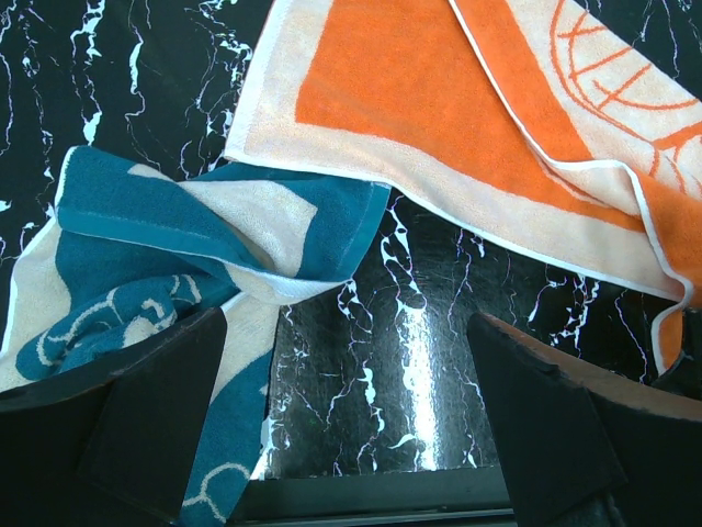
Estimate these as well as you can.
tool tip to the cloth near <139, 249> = 9.3 inches.
